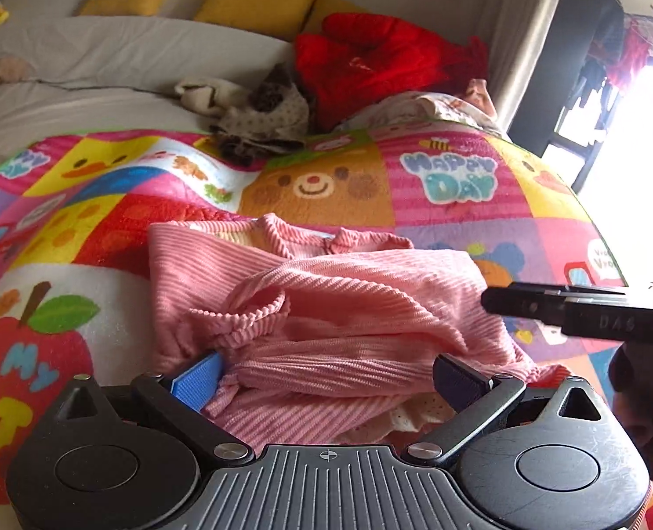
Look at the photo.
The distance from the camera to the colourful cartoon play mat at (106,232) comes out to 20.0cm.
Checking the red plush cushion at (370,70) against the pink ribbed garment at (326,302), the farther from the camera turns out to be the red plush cushion.
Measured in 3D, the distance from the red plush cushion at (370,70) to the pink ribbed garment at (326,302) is 78.4cm.
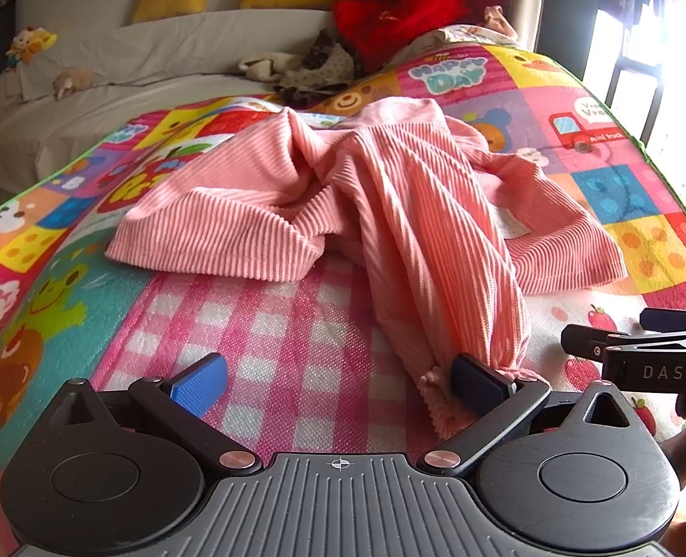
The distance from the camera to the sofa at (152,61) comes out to 104.6cm.
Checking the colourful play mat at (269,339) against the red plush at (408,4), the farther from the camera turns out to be the red plush.
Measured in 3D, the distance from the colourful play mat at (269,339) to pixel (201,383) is 5.6cm.
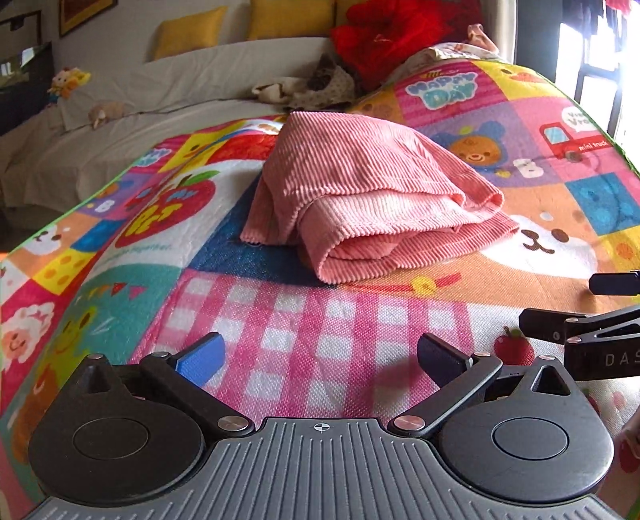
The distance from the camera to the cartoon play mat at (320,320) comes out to 16.8cm.
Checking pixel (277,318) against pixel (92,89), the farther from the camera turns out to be pixel (92,89).
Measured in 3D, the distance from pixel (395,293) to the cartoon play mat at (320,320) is 5.1cm.
